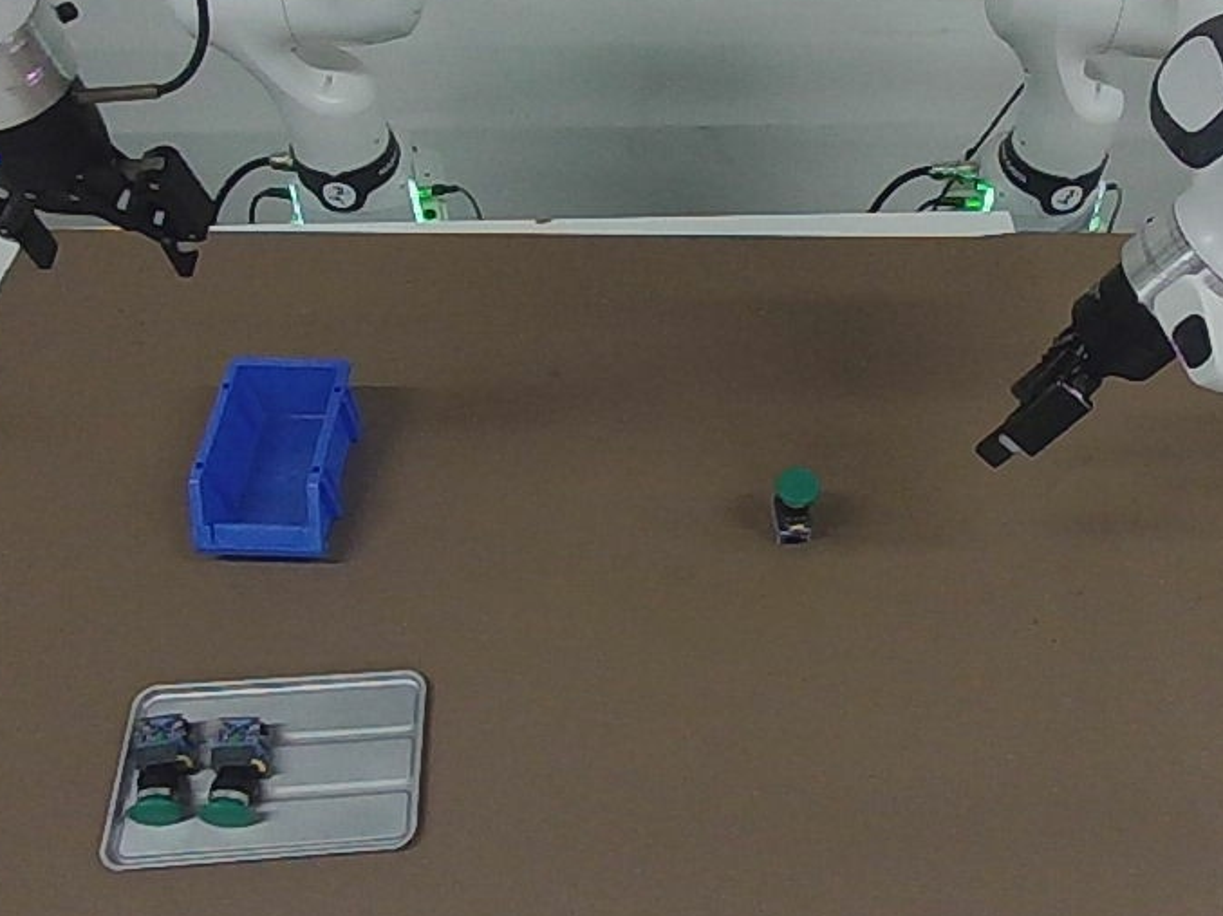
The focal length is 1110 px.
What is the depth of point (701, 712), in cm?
91.9
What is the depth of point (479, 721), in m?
0.91
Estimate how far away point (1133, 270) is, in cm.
71.9
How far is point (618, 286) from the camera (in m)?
1.20
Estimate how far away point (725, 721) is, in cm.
91.2
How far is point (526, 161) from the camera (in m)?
1.94
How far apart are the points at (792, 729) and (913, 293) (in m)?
0.52
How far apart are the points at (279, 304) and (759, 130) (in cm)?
100.8
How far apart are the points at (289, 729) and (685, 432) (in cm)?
44.0
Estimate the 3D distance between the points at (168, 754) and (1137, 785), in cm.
76.4
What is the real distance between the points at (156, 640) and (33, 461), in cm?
24.7
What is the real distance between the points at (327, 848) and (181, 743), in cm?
14.6
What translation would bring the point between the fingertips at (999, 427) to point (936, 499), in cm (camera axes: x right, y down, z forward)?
-1.0, 6.4, 18.1
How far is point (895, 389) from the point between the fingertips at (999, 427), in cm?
26.1
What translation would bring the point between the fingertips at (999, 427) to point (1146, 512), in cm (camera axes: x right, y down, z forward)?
18.3, 7.5, 17.0
